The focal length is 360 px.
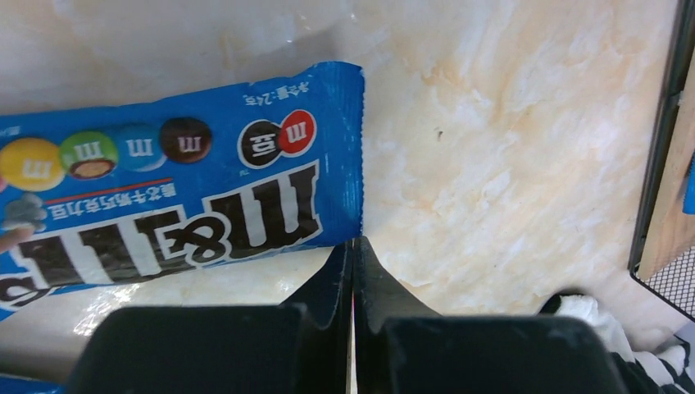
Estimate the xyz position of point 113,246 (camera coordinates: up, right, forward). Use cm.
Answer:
(-1.2, -5.8, 8.4)

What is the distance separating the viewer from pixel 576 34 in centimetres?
14.0

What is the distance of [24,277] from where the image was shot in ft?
0.261

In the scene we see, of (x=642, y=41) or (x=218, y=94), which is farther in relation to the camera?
(x=642, y=41)

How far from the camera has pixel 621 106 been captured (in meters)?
0.181

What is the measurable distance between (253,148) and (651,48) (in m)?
0.190

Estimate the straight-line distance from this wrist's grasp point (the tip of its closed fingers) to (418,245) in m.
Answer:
0.041

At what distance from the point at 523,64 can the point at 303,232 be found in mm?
106

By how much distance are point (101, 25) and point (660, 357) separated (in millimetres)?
980

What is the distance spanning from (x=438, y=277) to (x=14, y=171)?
180 mm

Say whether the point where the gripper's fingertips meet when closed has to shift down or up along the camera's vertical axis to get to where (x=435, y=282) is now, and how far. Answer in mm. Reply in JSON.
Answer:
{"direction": "down", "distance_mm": 29}

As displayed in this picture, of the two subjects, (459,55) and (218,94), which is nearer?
(218,94)

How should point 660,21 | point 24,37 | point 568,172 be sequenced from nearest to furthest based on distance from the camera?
point 24,37 → point 660,21 → point 568,172

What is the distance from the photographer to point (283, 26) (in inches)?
3.71

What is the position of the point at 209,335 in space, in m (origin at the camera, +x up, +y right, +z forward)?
(-0.013, -0.013, 0.032)

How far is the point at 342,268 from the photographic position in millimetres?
106

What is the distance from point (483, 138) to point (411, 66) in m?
0.053

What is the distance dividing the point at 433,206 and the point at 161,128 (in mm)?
117

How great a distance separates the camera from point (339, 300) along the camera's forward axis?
0.082 metres

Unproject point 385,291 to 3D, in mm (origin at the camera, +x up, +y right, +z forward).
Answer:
(-23, 8, 87)

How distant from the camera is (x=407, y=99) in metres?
0.124

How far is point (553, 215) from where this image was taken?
216mm

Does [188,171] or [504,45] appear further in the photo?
[504,45]

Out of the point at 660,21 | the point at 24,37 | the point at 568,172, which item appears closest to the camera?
the point at 24,37

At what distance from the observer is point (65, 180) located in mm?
75

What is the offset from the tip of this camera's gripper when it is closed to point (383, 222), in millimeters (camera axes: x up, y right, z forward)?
(9, 13, 5)

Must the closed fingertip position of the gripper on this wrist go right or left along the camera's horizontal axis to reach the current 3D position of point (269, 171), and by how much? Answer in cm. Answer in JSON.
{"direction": "left", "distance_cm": 2.3}
